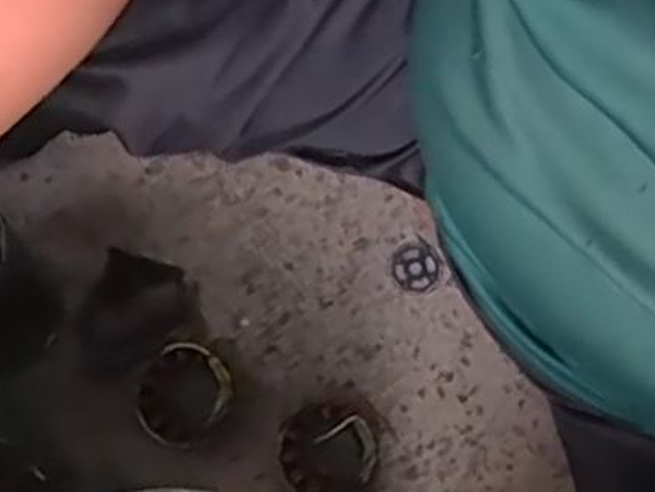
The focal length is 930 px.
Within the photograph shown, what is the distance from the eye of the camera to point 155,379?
2.692 ft

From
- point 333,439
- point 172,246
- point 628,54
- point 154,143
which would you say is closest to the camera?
point 628,54

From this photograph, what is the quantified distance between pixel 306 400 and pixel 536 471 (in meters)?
0.211

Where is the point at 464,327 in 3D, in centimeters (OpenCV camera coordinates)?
(12.6, 7.5, 86.2)

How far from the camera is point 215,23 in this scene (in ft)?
1.473

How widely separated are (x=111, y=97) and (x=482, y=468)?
518 mm

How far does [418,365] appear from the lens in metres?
0.852

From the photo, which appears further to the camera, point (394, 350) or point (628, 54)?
point (394, 350)

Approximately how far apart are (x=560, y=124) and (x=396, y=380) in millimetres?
509

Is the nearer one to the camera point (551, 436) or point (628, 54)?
point (628, 54)

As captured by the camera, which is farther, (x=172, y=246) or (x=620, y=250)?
(x=172, y=246)

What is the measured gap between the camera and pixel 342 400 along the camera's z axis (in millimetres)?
839

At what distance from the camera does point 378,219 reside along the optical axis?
898mm

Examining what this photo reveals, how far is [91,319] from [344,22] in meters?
0.477

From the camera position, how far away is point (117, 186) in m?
0.917

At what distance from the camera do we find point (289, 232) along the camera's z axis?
2.949 ft

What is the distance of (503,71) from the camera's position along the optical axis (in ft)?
1.256

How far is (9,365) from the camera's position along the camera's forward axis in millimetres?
841

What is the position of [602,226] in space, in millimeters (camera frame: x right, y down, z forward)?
(105, -8, 357)

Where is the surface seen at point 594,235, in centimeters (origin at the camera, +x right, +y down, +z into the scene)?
(10.2, -0.4, 35.7)

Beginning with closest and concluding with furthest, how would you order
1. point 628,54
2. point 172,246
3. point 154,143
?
1. point 628,54
2. point 154,143
3. point 172,246

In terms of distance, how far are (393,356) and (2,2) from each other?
0.565 m

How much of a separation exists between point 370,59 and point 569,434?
262 mm
